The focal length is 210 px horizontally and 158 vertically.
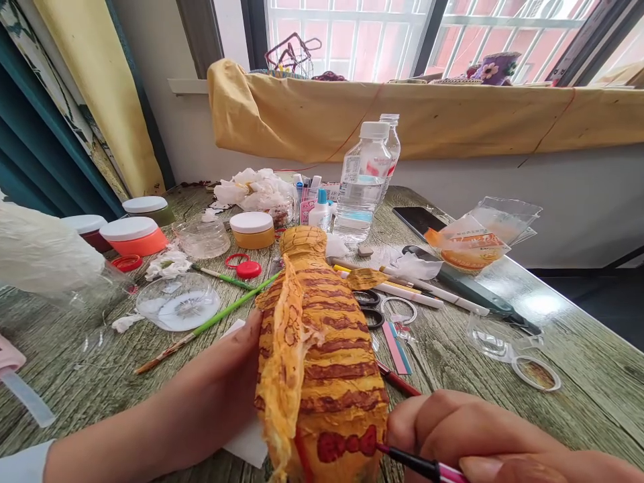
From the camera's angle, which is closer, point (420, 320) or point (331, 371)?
point (331, 371)

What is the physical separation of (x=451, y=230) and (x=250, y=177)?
12.87 inches

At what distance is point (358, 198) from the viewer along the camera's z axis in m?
0.314

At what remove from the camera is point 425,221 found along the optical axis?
1.428 ft

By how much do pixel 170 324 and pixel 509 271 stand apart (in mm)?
442

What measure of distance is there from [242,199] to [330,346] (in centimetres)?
35.1

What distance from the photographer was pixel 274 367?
2.86 inches

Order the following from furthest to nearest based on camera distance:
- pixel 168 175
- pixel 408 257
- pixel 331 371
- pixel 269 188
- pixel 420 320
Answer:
1. pixel 168 175
2. pixel 269 188
3. pixel 408 257
4. pixel 420 320
5. pixel 331 371

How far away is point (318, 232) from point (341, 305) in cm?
8.6

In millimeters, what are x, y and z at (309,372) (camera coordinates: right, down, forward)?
(-5, 76, 94)

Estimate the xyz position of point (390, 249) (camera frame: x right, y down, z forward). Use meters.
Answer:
(0.111, 0.016, 0.355)

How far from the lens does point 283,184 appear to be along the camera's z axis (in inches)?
14.52

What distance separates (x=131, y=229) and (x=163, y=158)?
0.356m

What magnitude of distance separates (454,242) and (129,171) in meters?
0.599

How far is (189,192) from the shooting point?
1.792ft

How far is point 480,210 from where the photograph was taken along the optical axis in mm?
308

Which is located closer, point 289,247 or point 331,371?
point 331,371

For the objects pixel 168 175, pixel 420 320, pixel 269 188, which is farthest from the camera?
pixel 168 175

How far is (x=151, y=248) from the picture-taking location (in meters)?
0.309

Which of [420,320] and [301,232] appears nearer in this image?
[301,232]

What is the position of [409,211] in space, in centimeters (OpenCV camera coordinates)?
(19.2, -8.8, 48.1)

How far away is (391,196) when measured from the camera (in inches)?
22.80

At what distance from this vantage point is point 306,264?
0.490 feet
